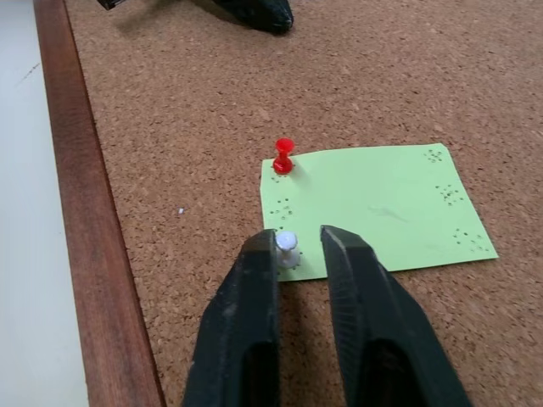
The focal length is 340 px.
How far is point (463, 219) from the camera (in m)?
0.117
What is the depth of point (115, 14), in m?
0.198
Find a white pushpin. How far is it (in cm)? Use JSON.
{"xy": [288, 246], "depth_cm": 9.4}
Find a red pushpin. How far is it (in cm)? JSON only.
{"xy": [284, 158], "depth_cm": 12.4}
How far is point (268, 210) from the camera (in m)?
0.120
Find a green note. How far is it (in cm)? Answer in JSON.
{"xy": [373, 208], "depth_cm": 12.0}
